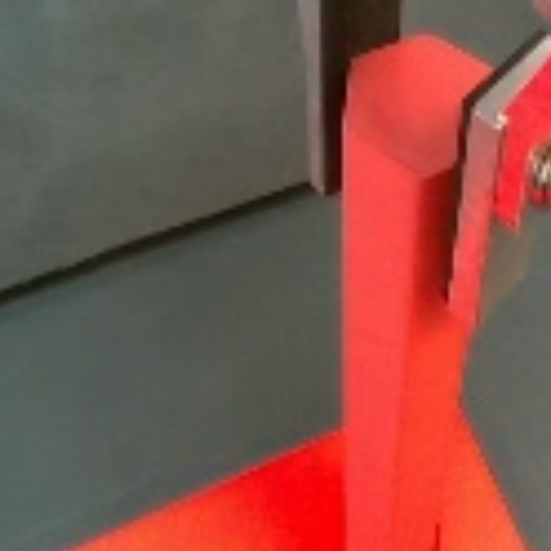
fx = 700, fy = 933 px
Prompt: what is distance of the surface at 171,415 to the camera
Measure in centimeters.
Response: 32.7 cm

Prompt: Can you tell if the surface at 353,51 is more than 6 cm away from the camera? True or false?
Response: true

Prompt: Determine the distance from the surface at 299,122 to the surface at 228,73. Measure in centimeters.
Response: 4.2 cm

